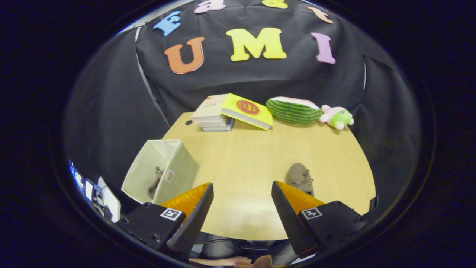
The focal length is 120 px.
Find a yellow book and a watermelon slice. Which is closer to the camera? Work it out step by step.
Yellow book: pixel (247, 110), depth ≈ 59.3 cm
Watermelon slice: pixel (293, 110), depth ≈ 53.8 cm
Depths: 53.8 < 59.3
Closer: watermelon slice
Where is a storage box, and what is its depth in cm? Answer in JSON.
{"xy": [143, 169], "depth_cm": 34.4}
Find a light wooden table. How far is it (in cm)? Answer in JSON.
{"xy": [256, 156], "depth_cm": 49.2}
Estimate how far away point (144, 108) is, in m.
0.743
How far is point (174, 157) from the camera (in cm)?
33.1
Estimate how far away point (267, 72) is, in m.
0.681
